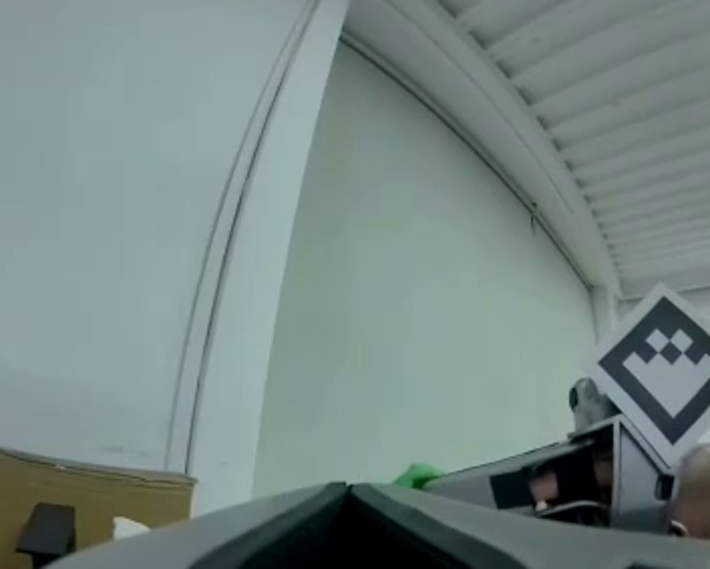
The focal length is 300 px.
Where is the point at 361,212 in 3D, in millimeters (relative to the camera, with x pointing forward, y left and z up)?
(971, -19, 232)

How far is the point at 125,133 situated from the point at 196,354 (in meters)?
0.394

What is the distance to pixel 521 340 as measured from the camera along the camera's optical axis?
151.1 centimetres

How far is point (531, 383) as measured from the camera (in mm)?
1499

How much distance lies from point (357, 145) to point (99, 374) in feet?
3.326

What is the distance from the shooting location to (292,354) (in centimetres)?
69.5

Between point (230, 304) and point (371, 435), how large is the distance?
1.843ft

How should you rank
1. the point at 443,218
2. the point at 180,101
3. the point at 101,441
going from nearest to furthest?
1. the point at 101,441
2. the point at 180,101
3. the point at 443,218

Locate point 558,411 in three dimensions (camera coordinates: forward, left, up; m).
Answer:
(1.711, -1.390, -0.810)

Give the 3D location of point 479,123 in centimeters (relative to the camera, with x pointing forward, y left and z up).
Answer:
(166.5, -72.2, 96.3)

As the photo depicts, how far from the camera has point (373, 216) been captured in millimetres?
999

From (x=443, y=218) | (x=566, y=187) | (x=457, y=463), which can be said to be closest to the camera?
(x=457, y=463)

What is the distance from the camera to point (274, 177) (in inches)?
21.47

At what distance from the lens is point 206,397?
1.222 ft

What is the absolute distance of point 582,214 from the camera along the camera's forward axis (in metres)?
2.406

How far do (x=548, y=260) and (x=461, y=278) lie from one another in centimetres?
139.9

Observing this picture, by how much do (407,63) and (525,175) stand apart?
3.750 ft

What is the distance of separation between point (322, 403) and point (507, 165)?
196.5 centimetres

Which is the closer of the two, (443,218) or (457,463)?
(457,463)

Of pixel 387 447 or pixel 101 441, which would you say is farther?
pixel 387 447

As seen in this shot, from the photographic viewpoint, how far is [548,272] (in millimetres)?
2084

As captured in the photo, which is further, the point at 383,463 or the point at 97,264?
the point at 383,463

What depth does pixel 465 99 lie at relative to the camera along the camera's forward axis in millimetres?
1542
